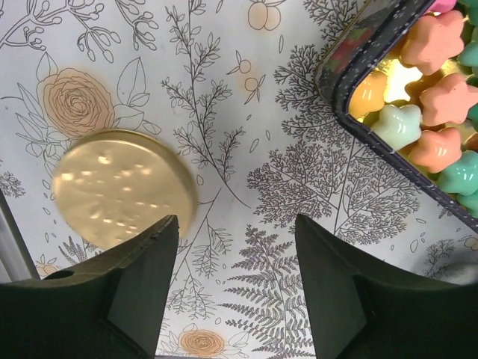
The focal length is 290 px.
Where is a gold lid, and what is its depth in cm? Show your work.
Pixel: (118, 181)
Edges: (56, 198), (190, 175)
Apparent size = sqrt((190 - 56)**2 + (198 - 175)**2) = 136 px
True size ~ 8.2 cm
Distance from the camera = focal length * true size / apparent size = 290 * 8.2 / 136 = 17.5 cm
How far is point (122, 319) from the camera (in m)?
0.079
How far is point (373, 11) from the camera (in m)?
0.112
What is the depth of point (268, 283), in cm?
21.7
